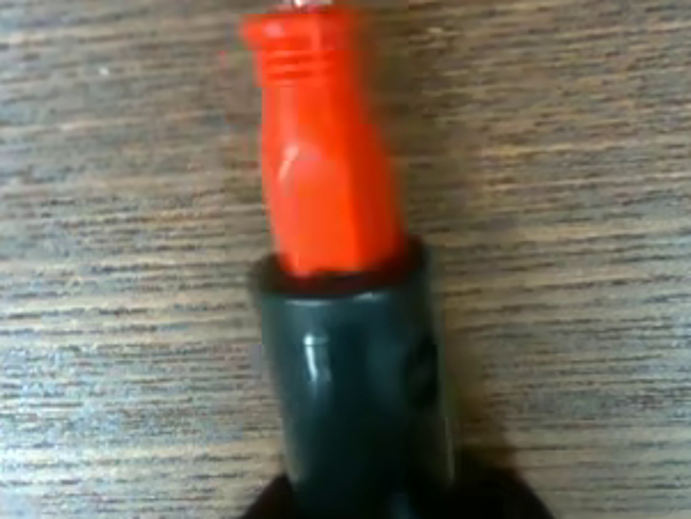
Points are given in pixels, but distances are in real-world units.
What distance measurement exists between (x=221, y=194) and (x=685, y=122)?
49 millimetres

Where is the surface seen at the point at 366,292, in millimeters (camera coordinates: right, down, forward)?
(2, 3, 71)

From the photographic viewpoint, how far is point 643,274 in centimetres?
8.1

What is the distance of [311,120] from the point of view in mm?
69

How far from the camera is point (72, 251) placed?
0.09 meters

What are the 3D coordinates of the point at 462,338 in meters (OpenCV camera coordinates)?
(0.014, 0.009, 0.086)

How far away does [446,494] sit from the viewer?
81 millimetres

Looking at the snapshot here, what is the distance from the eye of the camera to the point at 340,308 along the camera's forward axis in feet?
0.23

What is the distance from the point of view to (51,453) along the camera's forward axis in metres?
0.10

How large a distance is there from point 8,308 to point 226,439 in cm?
3.0

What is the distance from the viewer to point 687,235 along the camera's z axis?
7.9 cm

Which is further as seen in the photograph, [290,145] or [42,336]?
[42,336]

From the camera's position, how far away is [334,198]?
71mm

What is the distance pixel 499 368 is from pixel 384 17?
0.137 feet

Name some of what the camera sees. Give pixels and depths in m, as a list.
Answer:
- screwdriver (329, 175): 0.070 m
